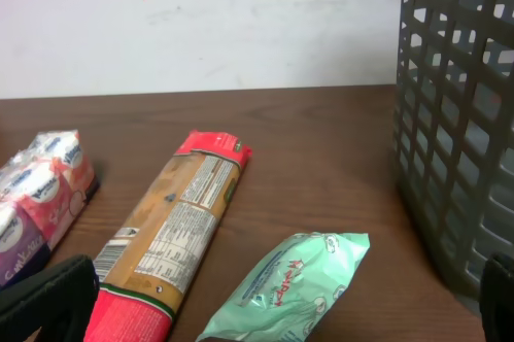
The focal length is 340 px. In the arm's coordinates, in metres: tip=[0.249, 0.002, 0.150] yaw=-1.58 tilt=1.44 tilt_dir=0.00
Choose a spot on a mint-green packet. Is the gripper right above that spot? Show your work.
Mint-green packet: at (297, 281)
Where the gripper would land: below the image
Gap right in the image ≈ 0.022 m
Gap up in the image ≈ 0.080 m
Image right, in the arm's axes = (cos(yaw), sin(yaw)) = (cos(-1.58), sin(-1.58)) = (-0.009, -1.000)
Image up, in the arm's axes = (-sin(yaw), cos(yaw)) = (1.000, -0.009)
Move = gap right * image right + gap up * image up = 0.022 * (-0.009, -1.000) + 0.080 * (1.000, -0.009) = (0.080, -0.023) m
Goal = tip + move = (0.249, 0.002) + (0.080, -0.023) = (0.329, -0.021) m
Length of the move = sqrt(0.080^2 + (-0.023)^2) = 0.083 m
Lined up (within 0.02 m)? 0.083 >= 0.02, so no
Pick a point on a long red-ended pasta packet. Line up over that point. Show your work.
Long red-ended pasta packet: at (147, 260)
Where the gripper would land: below the image
Gap right in the image ≈ -0.093 m
Gap up in the image ≈ 0.115 m
Image right, in the arm's axes = (cos(yaw), sin(yaw)) = (cos(-1.58), sin(-1.58)) = (-0.009, -1.000)
Image up, in the arm's axes = (-sin(yaw), cos(yaw)) = (1.000, -0.009)
Move = gap right * image right + gap up * image up = -0.093 * (-0.009, -1.000) + 0.115 * (1.000, -0.009) = (0.116, 0.092) m
Goal = tip + move = (0.249, 0.002) + (0.116, 0.092) = (0.365, 0.094) m
Length of the move = sqrt(0.116^2 + 0.092^2) = 0.148 m
Lined up already (within 0.02 m)? 0.148 >= 0.02, so no
